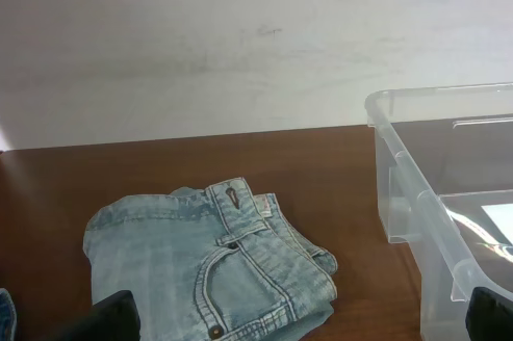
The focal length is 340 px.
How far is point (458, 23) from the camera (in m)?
0.535
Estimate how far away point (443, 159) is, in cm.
38.0
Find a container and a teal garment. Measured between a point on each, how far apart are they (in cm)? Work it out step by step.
Container: at (507, 156), depth ≈ 38.0 cm
Teal garment: at (202, 248), depth ≈ 31.6 cm
Gap across the image ≈ 33.8 cm
Depth gap = 38.0 - 31.6 = 6.4 cm
Distance = √(gap across the image² + depth gap²) = √(33.8² + 6.4²) = 34.4 cm
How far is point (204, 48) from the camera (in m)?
0.545
